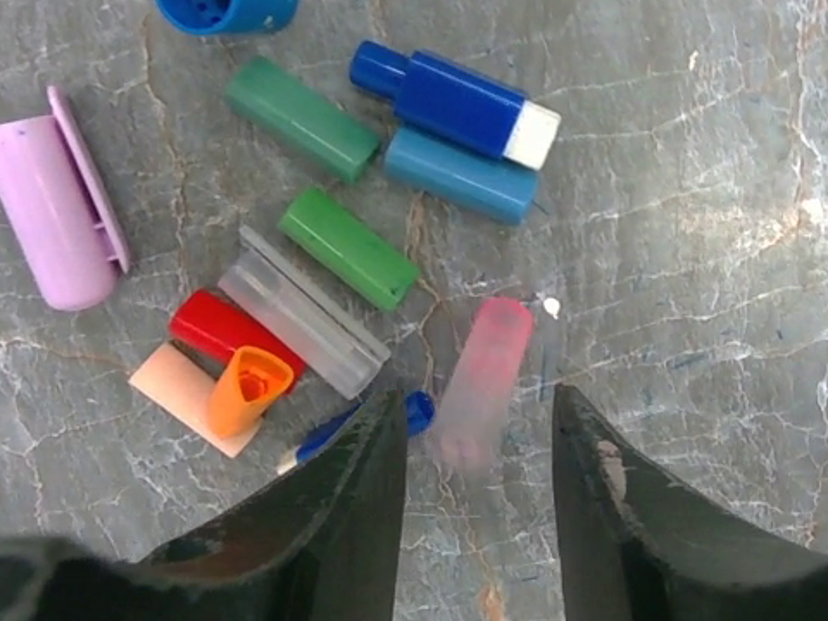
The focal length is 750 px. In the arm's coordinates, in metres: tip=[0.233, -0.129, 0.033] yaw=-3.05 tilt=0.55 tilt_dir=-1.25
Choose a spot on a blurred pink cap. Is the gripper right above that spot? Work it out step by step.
Blurred pink cap: at (483, 382)
Going straight down, the gripper lands at: (493, 354)
Gap right in the picture ≈ -0.003 m
Gap up in the picture ≈ -0.007 m
Picture right, in the arm's axes = (cos(yaw), sin(yaw)) = (cos(-3.05), sin(-3.05)) = (-0.996, -0.091)
Picture up, in the arm's axes = (-sin(yaw), cos(yaw)) = (0.091, -0.996)
Move = gap right * picture right + gap up * picture up = -0.003 * (-0.996, -0.091) + (-0.007) * (0.091, -0.996) = (0.002, 0.007) m
New position = tip + move = (0.233, -0.129) + (0.002, 0.007) = (0.235, -0.122) m
Length of the move = sqrt(0.002^2 + 0.007^2) = 0.007 m
Lined up (within 0.02 m)? 0.007 < 0.02, so yes
